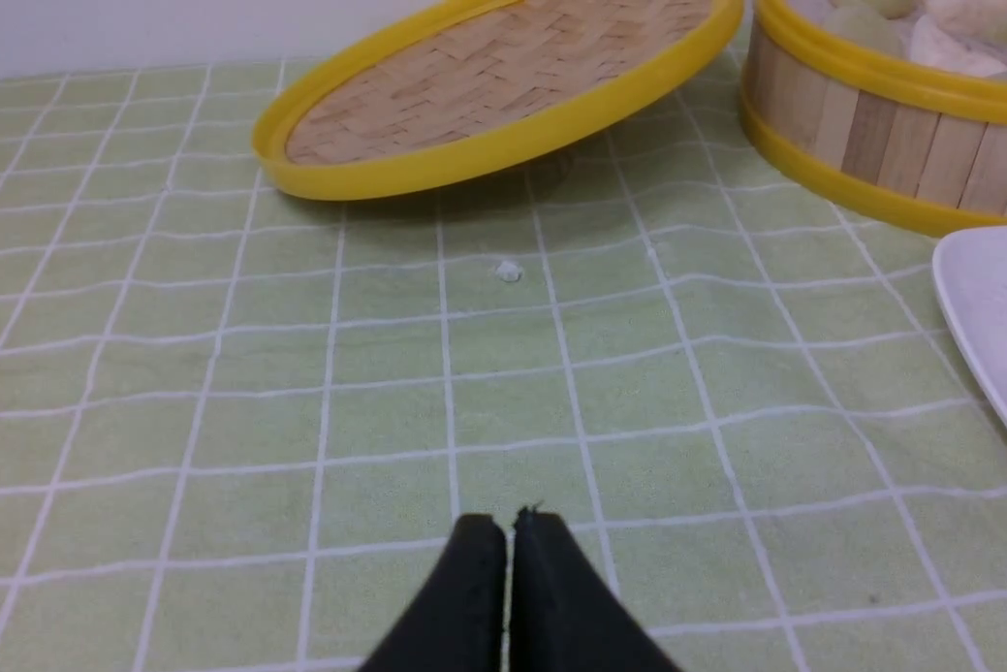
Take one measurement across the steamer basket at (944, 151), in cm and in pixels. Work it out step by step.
Physical size ≈ 7.0 cm
Edges: (897, 225), (941, 71)
Size in the image = √((941 - 897)² + (225 - 71)²) = 160 px
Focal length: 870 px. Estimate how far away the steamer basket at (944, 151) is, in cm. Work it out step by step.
Depth = focal length · physical size / size in the image = 870 · 7.0 / 160 = 38.1 cm
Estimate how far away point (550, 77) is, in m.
0.481
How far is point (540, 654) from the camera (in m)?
0.086
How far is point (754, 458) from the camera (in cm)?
30.5
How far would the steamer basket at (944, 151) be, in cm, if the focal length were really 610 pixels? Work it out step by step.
Depth = focal length · physical size / size in the image = 610 · 7.0 / 160 = 26.7 cm
